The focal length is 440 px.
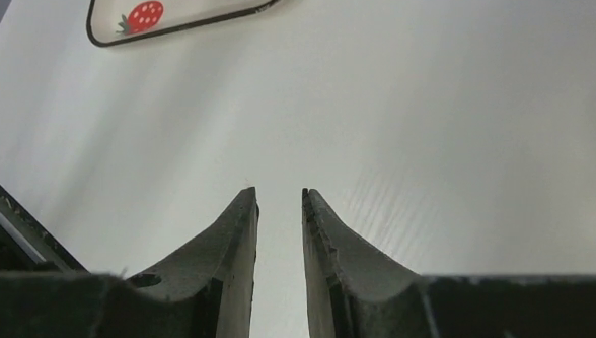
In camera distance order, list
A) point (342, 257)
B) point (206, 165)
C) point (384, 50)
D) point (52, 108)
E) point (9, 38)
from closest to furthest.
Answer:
point (342, 257) < point (384, 50) < point (206, 165) < point (52, 108) < point (9, 38)

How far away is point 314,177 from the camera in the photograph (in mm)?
315

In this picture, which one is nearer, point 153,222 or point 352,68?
point 352,68

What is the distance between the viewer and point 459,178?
0.889ft

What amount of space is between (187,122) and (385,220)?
0.196 metres

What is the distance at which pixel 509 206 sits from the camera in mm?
256

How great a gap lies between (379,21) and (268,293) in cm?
21.1

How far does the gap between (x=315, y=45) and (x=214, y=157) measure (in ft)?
0.400

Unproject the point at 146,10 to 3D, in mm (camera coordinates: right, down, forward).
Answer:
(-156, -163, 437)

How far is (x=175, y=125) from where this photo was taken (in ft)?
1.268

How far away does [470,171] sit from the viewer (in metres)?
0.269

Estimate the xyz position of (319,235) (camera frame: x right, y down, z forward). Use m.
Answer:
(0.005, 0.015, 0.101)

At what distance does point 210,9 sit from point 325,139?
0.178m

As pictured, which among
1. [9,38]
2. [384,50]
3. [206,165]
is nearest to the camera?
[384,50]

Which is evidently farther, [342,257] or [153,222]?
[153,222]

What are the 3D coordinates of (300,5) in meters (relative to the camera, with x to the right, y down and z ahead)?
(0.002, -0.133, 0.352)

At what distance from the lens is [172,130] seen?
0.387 meters

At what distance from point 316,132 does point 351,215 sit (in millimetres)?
67

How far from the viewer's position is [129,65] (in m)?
0.433

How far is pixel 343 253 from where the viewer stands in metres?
0.090

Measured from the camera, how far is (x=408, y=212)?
281 millimetres

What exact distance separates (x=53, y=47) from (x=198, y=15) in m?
0.224

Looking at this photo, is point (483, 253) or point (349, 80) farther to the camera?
point (349, 80)
